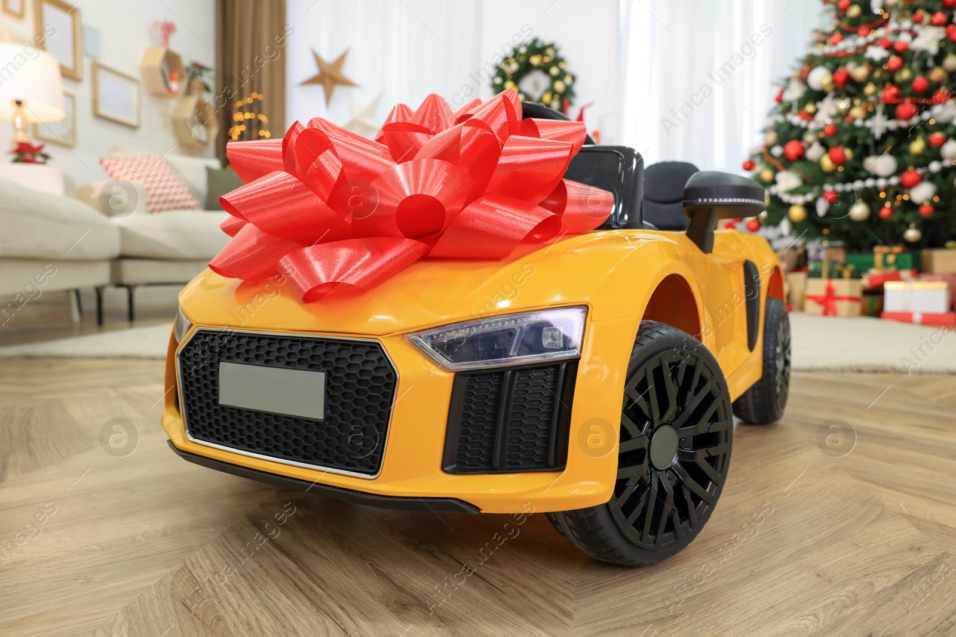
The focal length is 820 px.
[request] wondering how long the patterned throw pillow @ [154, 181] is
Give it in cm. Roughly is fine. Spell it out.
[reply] Thirty-nine centimetres
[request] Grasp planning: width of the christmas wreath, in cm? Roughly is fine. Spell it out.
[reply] Thirty-four centimetres
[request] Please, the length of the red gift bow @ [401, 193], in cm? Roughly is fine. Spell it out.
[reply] Fifty centimetres
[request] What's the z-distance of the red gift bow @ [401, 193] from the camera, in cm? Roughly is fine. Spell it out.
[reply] One hundred four centimetres
